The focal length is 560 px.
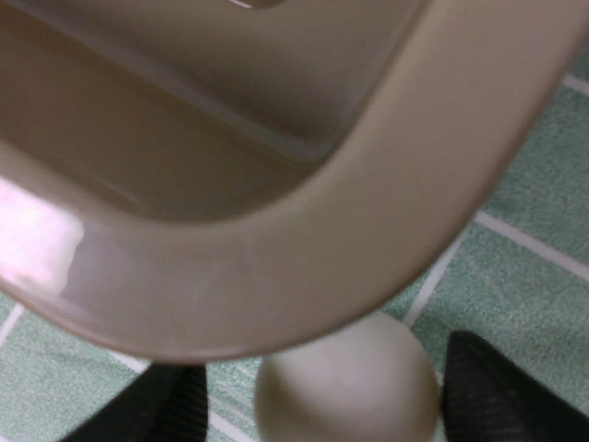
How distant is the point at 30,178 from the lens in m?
0.061

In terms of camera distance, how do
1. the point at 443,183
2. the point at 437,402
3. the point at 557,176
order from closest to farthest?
the point at 443,183
the point at 437,402
the point at 557,176

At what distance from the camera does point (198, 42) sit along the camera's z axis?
0.509 ft

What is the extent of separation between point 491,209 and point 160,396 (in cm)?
9.1

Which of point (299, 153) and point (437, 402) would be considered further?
point (299, 153)

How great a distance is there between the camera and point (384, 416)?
0.106m

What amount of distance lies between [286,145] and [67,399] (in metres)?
0.091

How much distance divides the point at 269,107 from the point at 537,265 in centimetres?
7.9

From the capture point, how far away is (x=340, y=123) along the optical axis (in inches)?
5.73

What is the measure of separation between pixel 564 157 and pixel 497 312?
0.135 feet

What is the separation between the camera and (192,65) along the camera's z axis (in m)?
0.155

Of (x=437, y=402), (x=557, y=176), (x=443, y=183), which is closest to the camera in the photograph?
(x=443, y=183)

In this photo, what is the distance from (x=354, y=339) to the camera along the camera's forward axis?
0.361ft

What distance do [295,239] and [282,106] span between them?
10.0 cm

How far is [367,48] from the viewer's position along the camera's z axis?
0.146 m

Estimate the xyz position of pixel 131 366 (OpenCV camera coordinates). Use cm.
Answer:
(-4.4, 3.9, 15.0)

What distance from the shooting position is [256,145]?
14.7cm

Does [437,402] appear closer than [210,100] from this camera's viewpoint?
Yes

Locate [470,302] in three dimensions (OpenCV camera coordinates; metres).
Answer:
(0.044, 0.020, 0.136)

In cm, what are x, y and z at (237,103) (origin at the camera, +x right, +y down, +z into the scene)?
(-1.5, -3.2, 15.2)

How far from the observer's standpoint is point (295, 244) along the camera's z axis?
0.055 metres

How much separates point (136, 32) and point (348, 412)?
117 mm

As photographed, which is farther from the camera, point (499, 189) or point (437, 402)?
point (499, 189)
